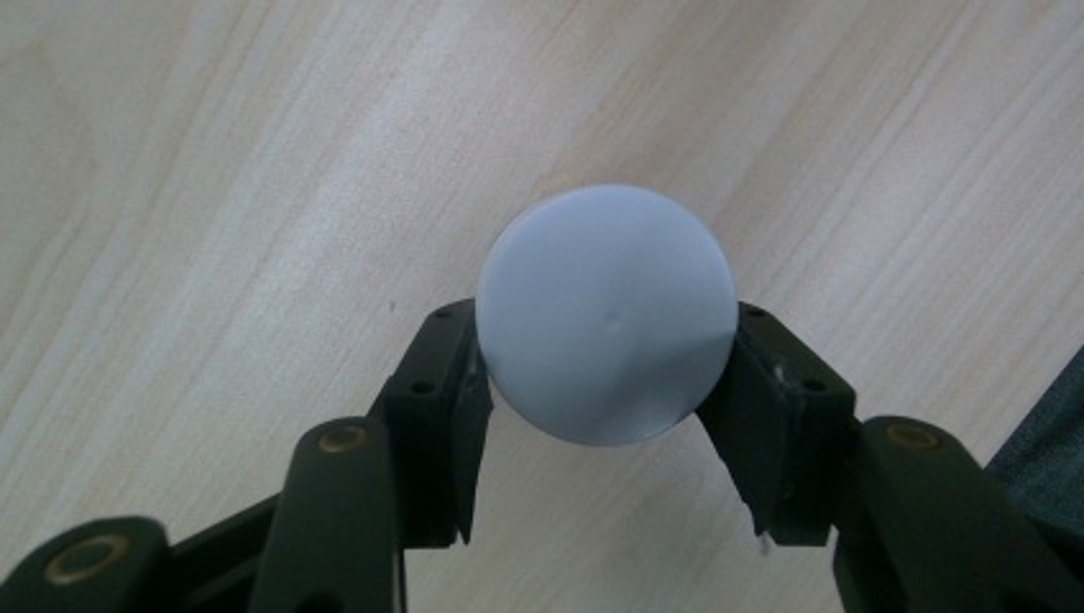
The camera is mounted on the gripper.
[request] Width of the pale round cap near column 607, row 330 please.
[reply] Probably around 4.1 cm.
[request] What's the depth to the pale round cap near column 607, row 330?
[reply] About 8.4 cm.
